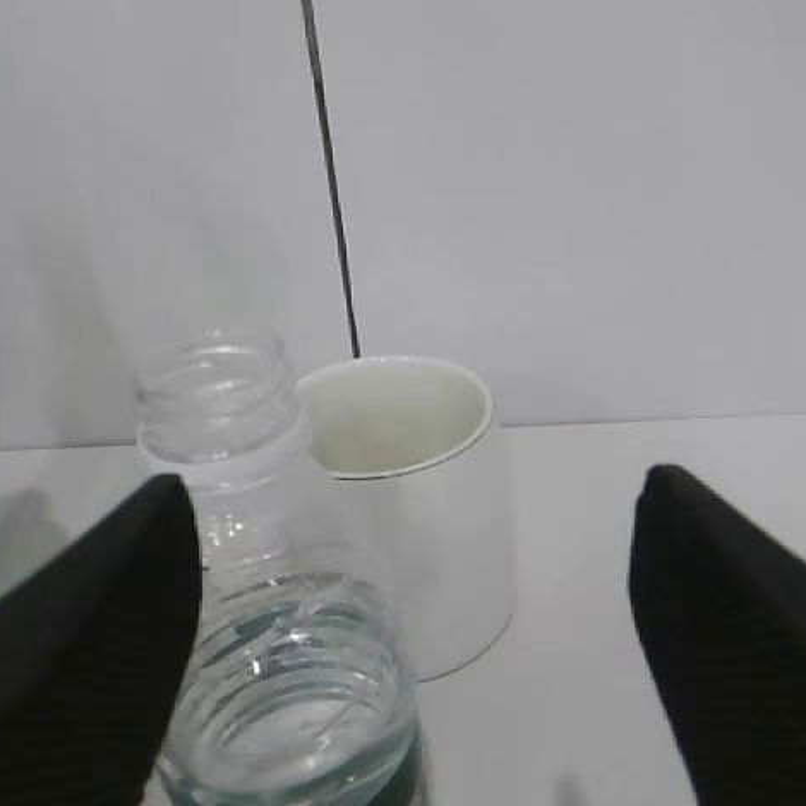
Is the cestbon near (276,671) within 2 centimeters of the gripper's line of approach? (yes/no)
No

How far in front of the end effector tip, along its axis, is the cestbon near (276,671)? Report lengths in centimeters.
Approx. 2.6 centimeters

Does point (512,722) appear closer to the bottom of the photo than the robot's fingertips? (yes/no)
Yes

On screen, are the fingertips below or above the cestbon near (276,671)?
Above

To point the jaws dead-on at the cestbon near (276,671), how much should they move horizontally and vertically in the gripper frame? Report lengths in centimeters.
Left by 2.7 centimeters, down by 5.0 centimeters

